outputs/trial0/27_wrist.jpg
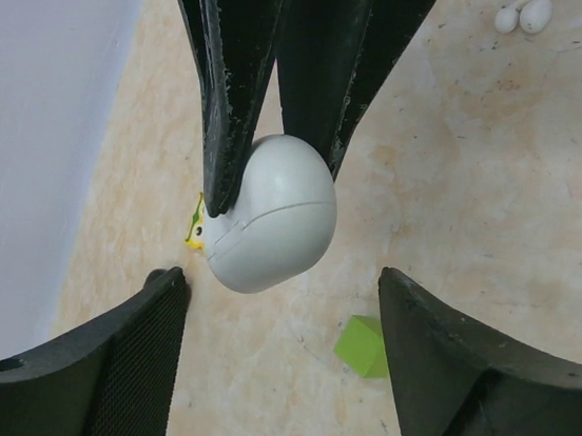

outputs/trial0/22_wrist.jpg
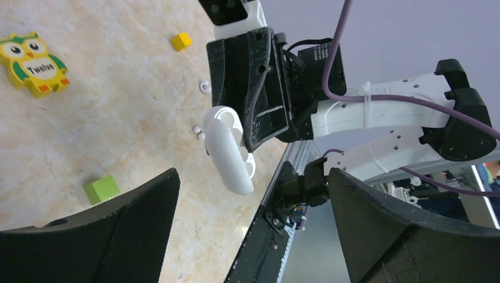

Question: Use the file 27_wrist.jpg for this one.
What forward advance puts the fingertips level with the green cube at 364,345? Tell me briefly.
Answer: Looks like 2.7 centimetres.

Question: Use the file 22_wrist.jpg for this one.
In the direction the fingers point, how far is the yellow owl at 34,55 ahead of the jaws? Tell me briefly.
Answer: 18.2 centimetres ahead.

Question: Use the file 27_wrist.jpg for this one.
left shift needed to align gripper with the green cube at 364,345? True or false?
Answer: False

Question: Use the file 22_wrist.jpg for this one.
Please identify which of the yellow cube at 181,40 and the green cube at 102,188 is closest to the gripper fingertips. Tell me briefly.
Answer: The answer is the green cube.

